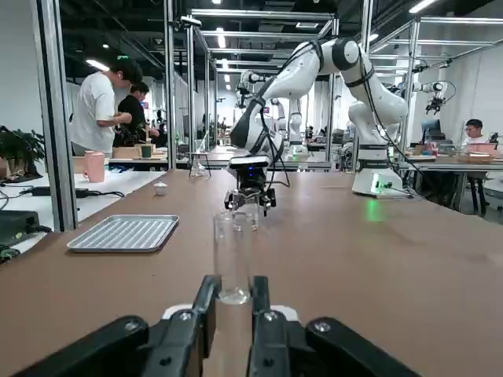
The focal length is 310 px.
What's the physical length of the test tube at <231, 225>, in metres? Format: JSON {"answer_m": 0.043}
